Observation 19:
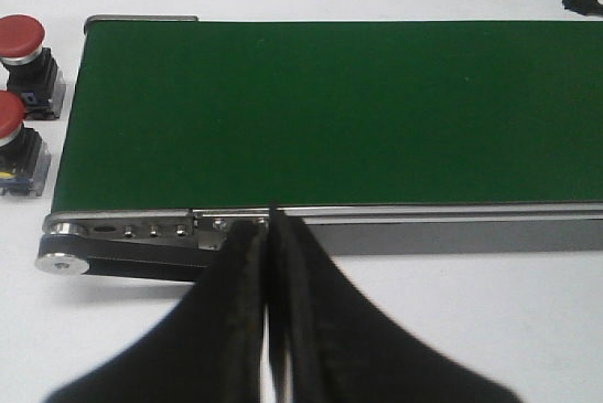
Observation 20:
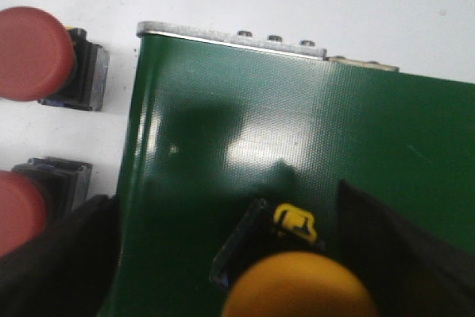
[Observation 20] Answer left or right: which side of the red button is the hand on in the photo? right
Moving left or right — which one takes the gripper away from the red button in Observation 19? right
